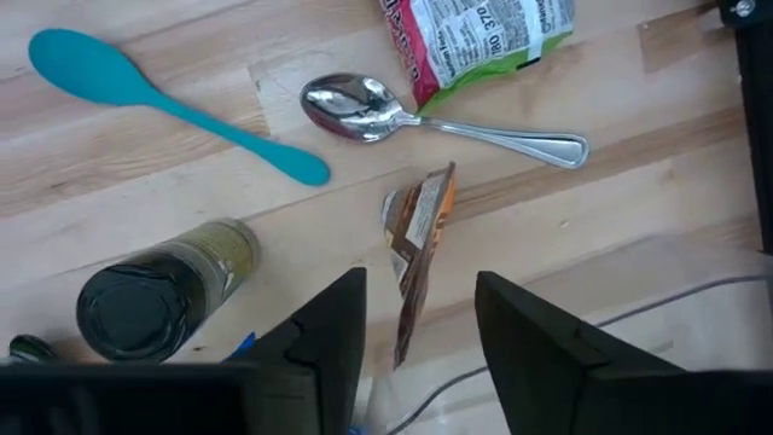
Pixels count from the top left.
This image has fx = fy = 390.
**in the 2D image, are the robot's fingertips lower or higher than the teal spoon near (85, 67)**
Lower.

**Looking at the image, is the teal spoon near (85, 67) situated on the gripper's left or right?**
Left.

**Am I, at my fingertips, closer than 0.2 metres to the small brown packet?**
Yes.

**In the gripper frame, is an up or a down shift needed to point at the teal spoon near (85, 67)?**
Up.

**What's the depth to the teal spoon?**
0.228 metres.

